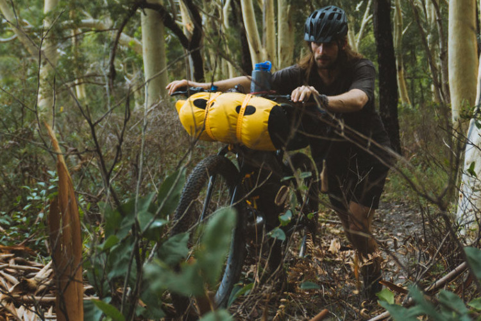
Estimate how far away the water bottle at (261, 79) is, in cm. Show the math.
Endpoints: (262, 62), (260, 93)
Actual span ≈ 21.5 cm
Span in the image = √((262 - 260)² + (93 - 62)²) = 31 px
Focal length ≈ 410 px
Depth = focal length · actual span / span in the image = 410 · 21.5 / 31 = 284.4 cm
